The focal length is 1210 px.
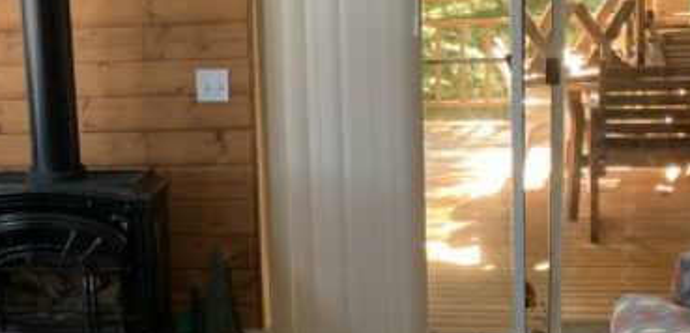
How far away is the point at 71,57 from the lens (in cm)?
390

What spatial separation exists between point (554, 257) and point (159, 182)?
1.44m

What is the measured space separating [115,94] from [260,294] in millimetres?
880

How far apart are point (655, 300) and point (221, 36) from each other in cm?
161

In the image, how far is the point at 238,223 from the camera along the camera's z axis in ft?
13.9

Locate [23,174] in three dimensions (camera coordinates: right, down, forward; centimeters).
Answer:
(-108, 3, 399)

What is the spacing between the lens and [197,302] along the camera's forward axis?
4.16 m

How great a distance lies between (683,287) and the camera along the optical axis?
3.76 m

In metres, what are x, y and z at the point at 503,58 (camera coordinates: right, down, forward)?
(0.54, -0.37, 4.29)

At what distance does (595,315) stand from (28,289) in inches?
80.7

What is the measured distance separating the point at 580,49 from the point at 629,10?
0.67ft

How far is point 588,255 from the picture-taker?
457 centimetres

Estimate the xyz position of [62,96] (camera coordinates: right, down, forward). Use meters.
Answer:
(-0.91, -0.23, 3.85)

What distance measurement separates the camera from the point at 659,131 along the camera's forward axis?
174 inches

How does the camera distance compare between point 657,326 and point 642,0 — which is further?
point 642,0

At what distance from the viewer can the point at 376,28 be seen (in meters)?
4.13

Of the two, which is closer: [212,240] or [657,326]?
[657,326]

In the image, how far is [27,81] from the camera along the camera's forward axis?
3.87m

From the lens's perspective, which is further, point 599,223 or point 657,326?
point 599,223

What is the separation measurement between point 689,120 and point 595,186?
39cm

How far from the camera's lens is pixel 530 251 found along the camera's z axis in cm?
446
